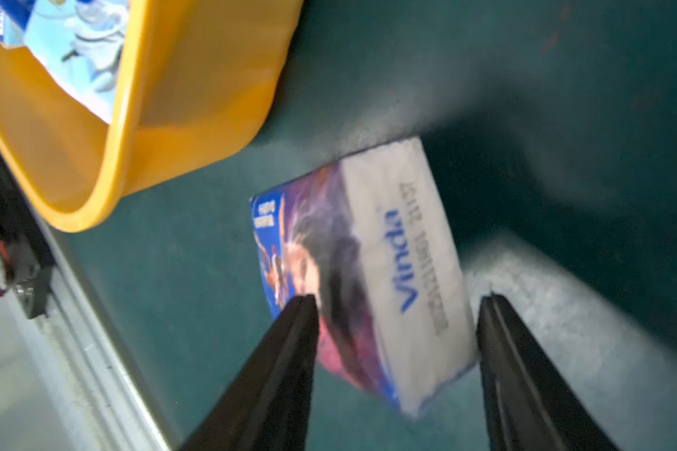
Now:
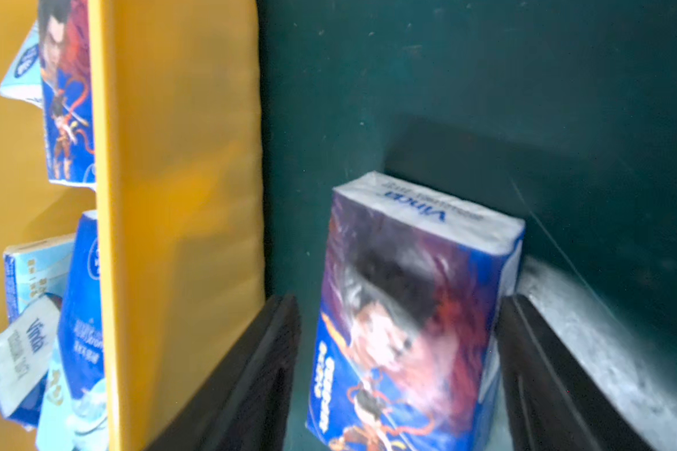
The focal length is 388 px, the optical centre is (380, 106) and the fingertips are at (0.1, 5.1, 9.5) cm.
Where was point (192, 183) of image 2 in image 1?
out of view
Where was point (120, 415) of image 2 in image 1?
[140, 41]
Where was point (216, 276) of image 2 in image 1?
out of view
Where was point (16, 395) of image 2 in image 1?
out of view
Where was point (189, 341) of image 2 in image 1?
[224, 7]
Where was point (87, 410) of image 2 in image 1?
[94, 17]
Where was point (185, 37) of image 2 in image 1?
out of view
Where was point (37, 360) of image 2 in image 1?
out of view
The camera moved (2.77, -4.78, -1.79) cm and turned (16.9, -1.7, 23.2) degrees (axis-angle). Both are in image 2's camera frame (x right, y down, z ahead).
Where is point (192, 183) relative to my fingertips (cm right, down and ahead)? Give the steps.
Match in image 1: out of view, so can't triangulate
Depth by eye ≈ 12.6 cm
Right of the camera ≈ -6.1 cm
Down from the camera ≈ 2.3 cm
Offset = (right, down, depth) - fingertips = (-6.1, 2.3, 12.6) - (0.1, 5.1, 9.5) = (-6.2, -2.8, 3.1) cm
If I closed now, would that point be between the fingertips? no
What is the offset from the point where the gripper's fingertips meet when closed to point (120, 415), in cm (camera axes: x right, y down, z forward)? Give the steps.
Match in image 1: (140, 41)
Lens distortion: small, but non-square pixels can throw off triangulation
Depth by eye ≈ 10.9 cm
Right of the camera ≈ -7.4 cm
Down from the camera ≈ 8.1 cm
Offset = (right, down, depth) - fingertips = (-7.4, 8.1, 10.9) - (0.1, 5.1, 9.5) = (-7.5, 3.0, 1.4) cm
If I closed now, would that point be between the fingertips? no
